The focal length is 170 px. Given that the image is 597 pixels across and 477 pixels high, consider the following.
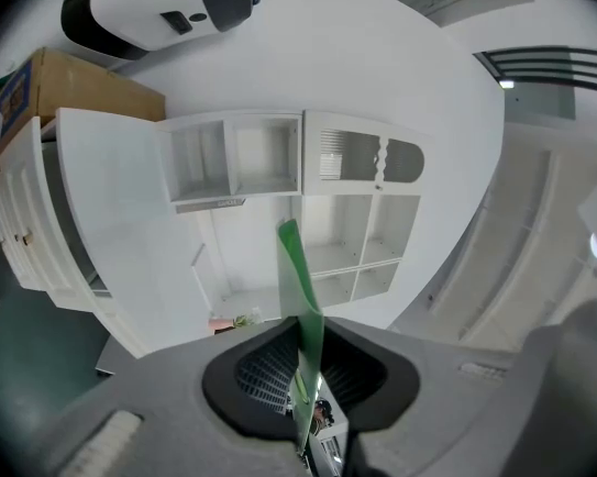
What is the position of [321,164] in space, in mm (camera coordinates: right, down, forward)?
(82, -271, 568)

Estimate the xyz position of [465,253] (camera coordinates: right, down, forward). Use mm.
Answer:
(4106, 380, 2961)

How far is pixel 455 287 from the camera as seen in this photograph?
3.30 m

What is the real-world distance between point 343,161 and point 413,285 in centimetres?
174.0

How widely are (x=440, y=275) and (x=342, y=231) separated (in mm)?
4690

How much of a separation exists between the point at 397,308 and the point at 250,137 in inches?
89.48

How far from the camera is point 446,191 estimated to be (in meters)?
1.03

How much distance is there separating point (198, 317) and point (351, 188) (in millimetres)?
905

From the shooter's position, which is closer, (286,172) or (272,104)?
(272,104)

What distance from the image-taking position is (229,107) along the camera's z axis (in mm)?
562

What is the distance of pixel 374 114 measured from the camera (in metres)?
0.66

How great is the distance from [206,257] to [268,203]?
458 mm

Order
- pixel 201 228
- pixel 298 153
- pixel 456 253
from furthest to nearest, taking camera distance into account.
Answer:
pixel 456 253 > pixel 201 228 > pixel 298 153

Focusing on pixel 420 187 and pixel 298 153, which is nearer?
pixel 298 153

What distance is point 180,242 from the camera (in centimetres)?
63.1

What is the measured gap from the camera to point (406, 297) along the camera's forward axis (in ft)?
5.57

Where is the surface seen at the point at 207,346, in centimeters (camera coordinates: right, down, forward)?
(-4.5, 5.2, 6.7)

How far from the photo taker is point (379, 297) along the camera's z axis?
1.51 metres

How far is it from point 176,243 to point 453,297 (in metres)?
5.72

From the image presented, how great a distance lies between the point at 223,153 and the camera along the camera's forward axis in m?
0.66

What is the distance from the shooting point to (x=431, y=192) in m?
1.00

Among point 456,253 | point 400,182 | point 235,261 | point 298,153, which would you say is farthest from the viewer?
point 456,253
